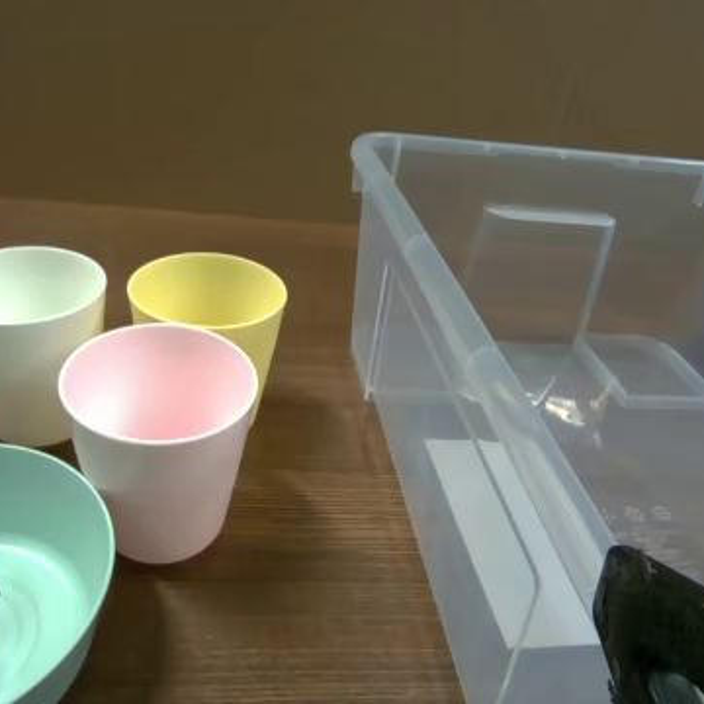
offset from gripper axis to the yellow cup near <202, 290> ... 5.1cm to the left; 4.8cm down
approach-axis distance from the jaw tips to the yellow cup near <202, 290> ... 25.0cm
